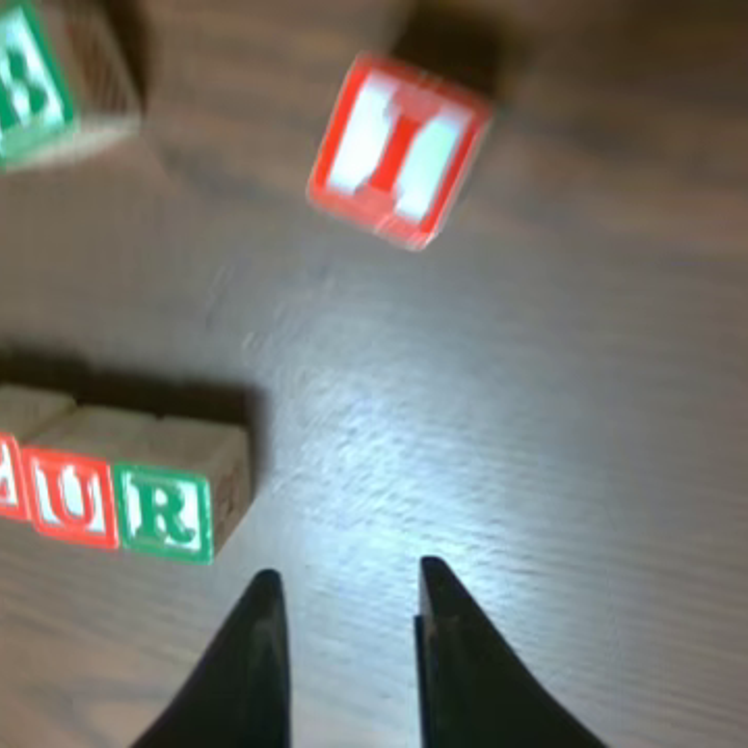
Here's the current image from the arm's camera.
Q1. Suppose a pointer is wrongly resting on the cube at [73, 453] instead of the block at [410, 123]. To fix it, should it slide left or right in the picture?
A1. right

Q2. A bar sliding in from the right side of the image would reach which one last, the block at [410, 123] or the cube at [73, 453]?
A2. the cube

